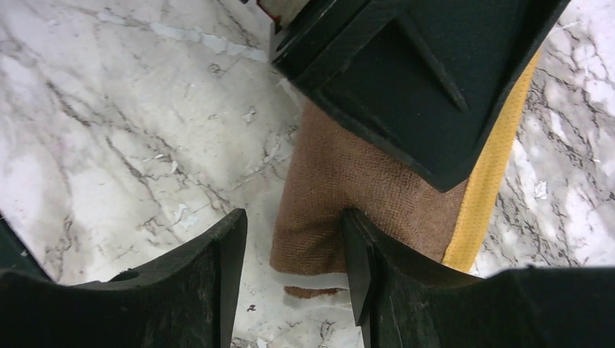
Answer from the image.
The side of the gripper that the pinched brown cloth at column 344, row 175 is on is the right.
